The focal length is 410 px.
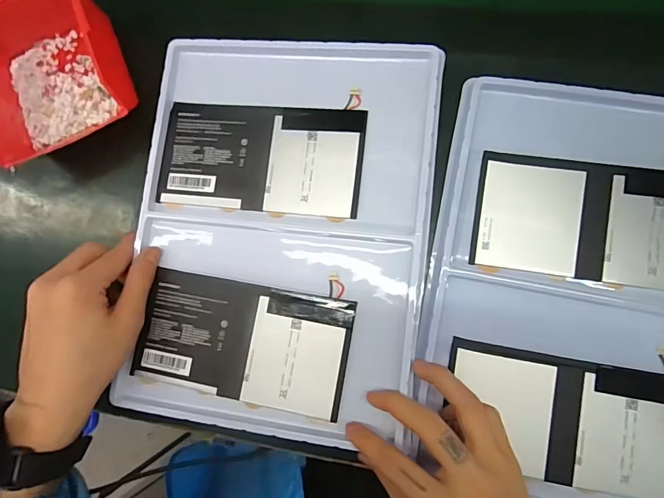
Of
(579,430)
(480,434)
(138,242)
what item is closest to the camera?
(480,434)

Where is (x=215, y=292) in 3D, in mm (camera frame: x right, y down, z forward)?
(-96, 36, 341)

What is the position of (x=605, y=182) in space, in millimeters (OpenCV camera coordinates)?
(210, -51, 317)

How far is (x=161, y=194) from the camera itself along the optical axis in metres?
0.36

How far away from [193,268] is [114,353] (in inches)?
3.43

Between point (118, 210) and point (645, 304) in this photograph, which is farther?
point (118, 210)

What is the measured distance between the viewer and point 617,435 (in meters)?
0.30

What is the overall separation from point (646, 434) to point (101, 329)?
15.90 inches

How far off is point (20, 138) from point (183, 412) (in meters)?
0.29

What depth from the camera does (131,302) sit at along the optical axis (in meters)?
0.32

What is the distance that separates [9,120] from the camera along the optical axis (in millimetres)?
372

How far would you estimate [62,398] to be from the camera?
0.29 metres

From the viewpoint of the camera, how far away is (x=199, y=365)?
33.5cm

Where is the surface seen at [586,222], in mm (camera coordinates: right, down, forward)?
(194, -20, 316)

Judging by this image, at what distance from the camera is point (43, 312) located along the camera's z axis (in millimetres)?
290

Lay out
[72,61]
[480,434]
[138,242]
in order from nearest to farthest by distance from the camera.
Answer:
[480,434], [138,242], [72,61]

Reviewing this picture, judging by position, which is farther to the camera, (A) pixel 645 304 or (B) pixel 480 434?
(A) pixel 645 304

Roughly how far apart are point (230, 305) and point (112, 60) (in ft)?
0.78

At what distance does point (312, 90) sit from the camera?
0.35 metres

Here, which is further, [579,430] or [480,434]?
[579,430]

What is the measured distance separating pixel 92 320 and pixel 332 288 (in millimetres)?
178

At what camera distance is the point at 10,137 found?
0.37 m

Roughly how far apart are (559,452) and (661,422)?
0.08 meters
